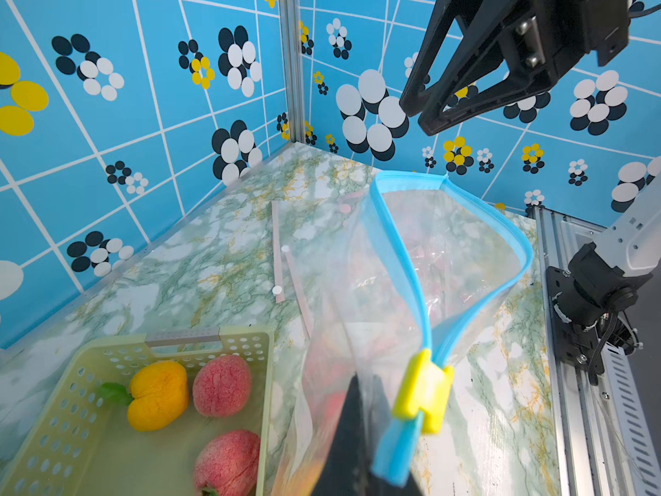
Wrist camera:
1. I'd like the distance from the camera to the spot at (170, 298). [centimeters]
49.7
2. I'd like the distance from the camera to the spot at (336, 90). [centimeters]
77.8
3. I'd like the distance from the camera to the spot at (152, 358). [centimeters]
37.5
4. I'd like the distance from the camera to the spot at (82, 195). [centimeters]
47.9
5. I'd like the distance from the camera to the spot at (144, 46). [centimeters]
47.3
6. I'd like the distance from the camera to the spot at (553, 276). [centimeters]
52.2
